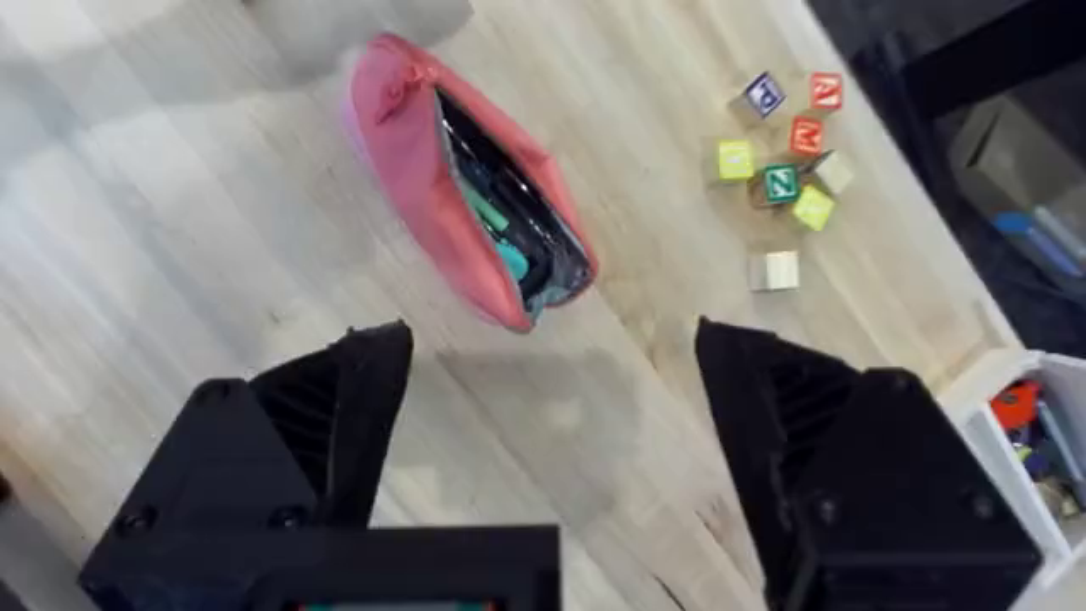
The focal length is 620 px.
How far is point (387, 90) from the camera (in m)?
0.402
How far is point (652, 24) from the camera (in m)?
0.529
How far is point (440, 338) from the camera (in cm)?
48.3
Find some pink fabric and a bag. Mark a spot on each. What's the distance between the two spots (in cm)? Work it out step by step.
Pink fabric: pixel (397, 78), depth ≈ 39.2 cm
Bag: pixel (459, 194), depth ≈ 41.0 cm
Gap in the image plane ≈ 7.9 cm
Depth gap = 41.0 - 39.2 = 1.8 cm
Total distance = √(gap in the image plane² + depth gap²) = √(7.9² + 1.8²) = 8.1 cm
